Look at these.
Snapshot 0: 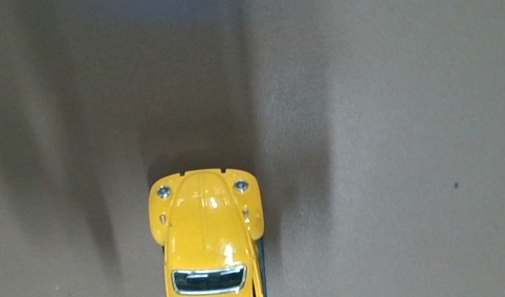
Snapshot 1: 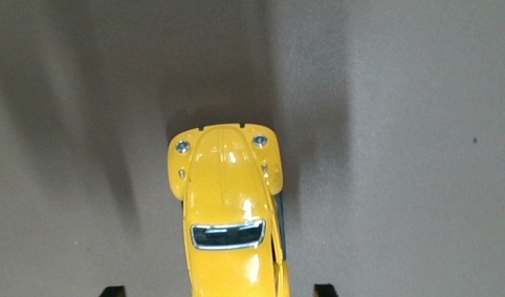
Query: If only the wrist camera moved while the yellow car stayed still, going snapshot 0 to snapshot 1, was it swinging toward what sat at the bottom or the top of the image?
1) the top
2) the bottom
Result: 2) the bottom
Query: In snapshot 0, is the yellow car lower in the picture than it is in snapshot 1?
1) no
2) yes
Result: 2) yes
